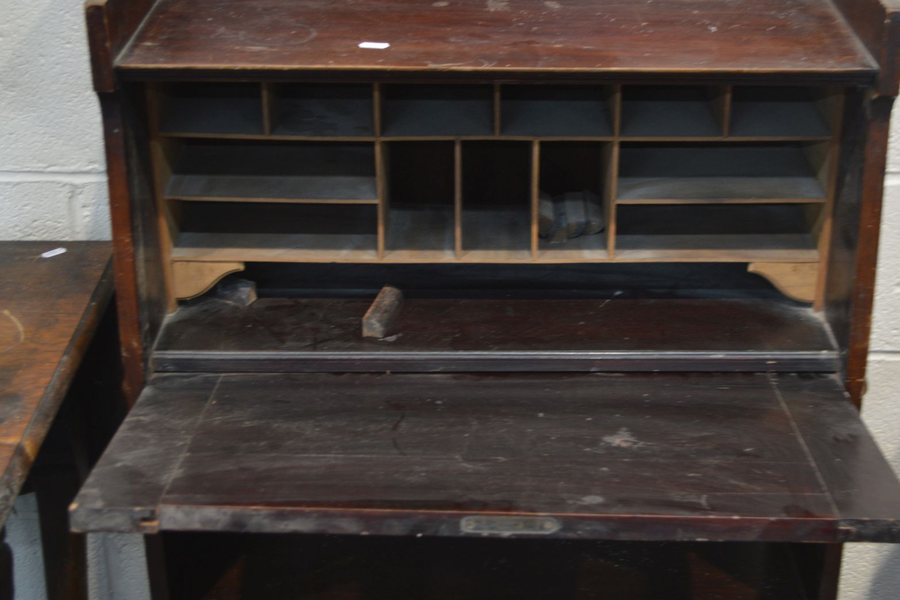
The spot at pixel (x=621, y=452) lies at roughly 1.34 meters from the camera.
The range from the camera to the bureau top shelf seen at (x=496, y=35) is 1.40 meters.
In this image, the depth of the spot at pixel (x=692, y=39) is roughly 1.40 meters.
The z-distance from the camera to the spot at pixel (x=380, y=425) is 1.38 meters.
